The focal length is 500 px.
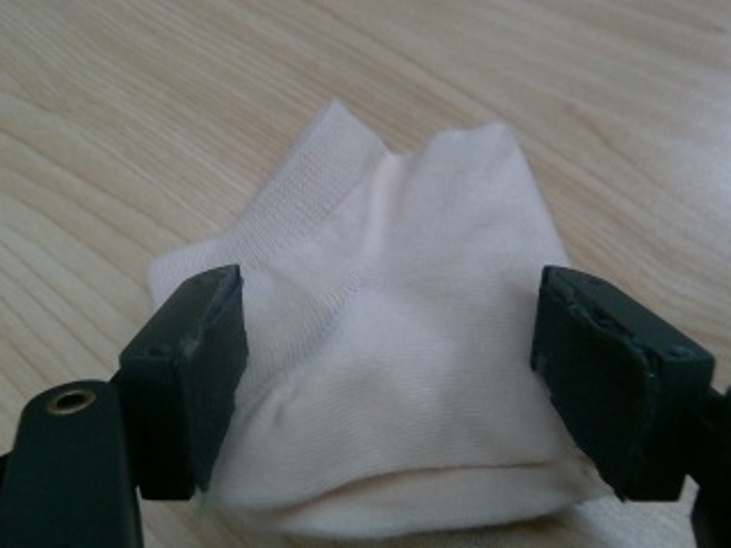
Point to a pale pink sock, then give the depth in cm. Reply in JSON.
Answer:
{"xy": [387, 343], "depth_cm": 9.5}

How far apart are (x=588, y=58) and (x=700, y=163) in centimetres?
4.8

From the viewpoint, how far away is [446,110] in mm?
149

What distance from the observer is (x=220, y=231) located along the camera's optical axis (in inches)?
5.07

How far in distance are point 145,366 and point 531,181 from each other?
0.105 metres

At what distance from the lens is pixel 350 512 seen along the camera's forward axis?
0.084m

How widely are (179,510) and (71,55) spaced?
157 mm

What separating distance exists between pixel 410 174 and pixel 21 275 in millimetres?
105

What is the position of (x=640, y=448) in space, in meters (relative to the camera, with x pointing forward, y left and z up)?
(0.068, -0.037, -0.024)

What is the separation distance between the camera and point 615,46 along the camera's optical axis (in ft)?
0.520

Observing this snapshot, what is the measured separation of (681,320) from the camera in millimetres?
116

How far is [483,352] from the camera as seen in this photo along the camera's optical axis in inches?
3.74

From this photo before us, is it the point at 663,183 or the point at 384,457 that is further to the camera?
the point at 663,183

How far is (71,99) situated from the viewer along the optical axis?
6.21 inches

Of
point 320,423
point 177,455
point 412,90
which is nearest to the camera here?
point 177,455

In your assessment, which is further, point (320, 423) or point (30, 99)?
point (30, 99)

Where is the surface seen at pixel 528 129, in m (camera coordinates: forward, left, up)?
(0.144, -0.047, 0.042)

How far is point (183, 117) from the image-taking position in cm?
15.2
